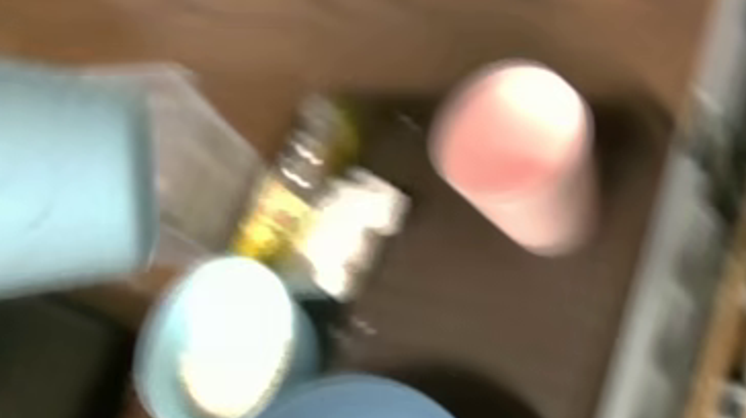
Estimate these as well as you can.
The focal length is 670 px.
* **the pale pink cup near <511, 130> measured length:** 0.11 m.
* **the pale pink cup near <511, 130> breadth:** 0.07 m.
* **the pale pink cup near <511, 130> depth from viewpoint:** 0.36 m.
